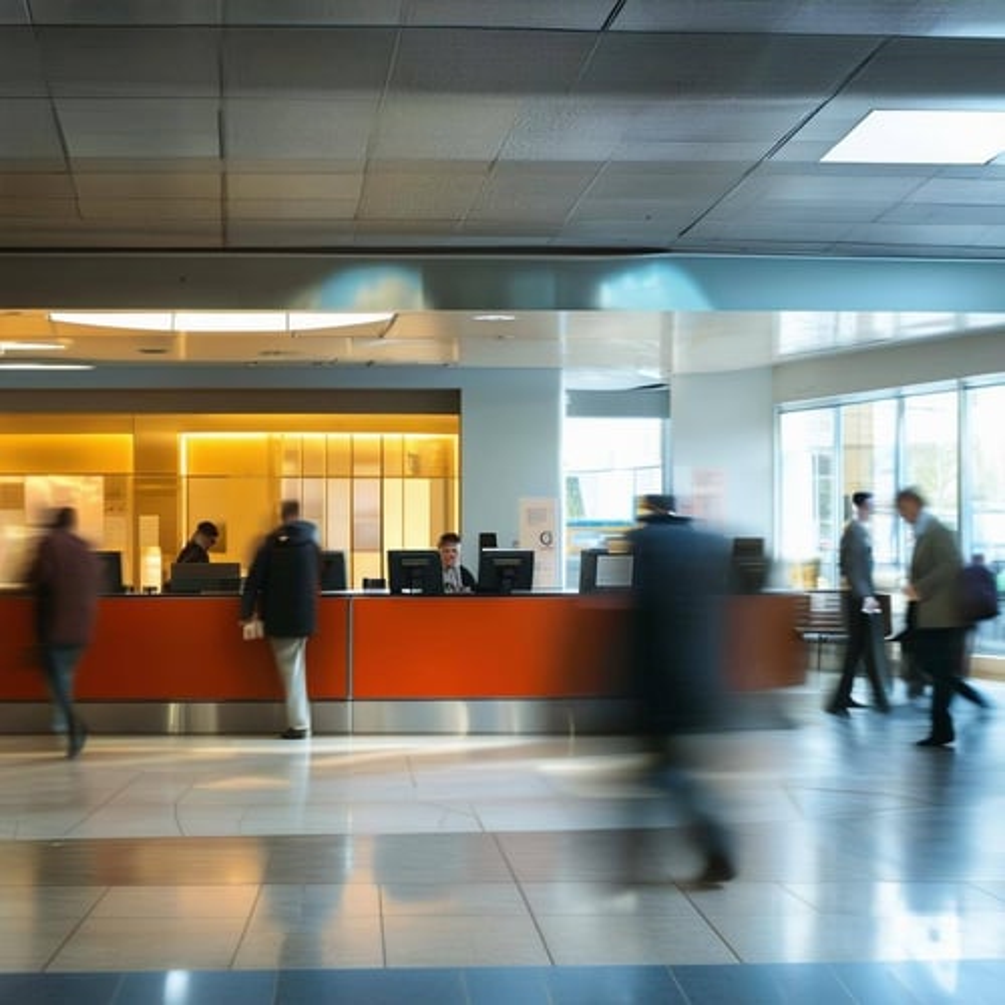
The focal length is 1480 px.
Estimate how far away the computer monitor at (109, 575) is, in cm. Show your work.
Edges: (109, 550), (113, 595)
Actual span ≈ 40.2 cm
Apparent span = √((113 - 109)² + (595 - 550)²) = 45 px
Depth = focal length · actual span / apparent span = 1480 · 40.2 / 45 = 1322.1 cm
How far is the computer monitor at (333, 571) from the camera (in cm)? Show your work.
Edges: (333, 550), (333, 592)
Actual span ≈ 37.0 cm
Apparent span = 592 - 550 = 42 px
Depth = focal length · actual span / apparent span = 1480 · 37.0 / 42 = 1303.8 cm
